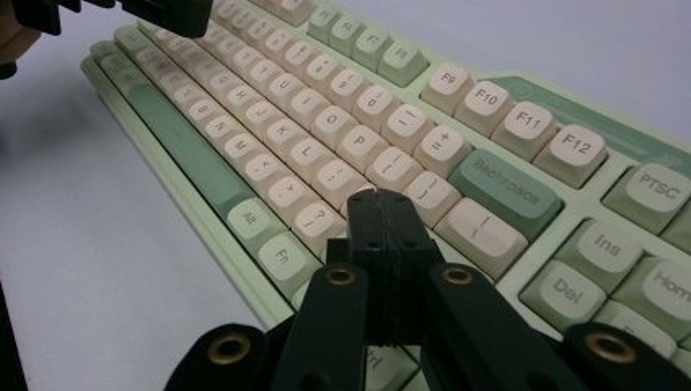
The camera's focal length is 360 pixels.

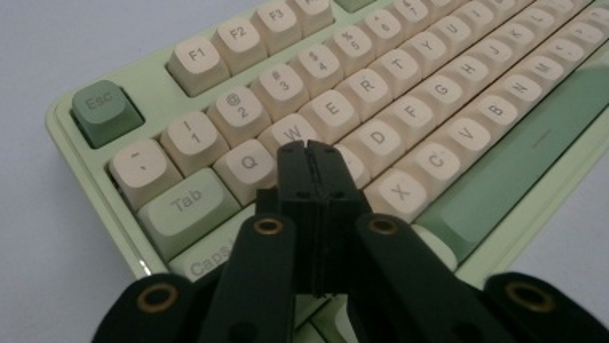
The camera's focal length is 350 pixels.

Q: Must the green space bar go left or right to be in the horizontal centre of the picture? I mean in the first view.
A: Right.
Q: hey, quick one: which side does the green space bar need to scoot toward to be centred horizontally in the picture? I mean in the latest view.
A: Left.
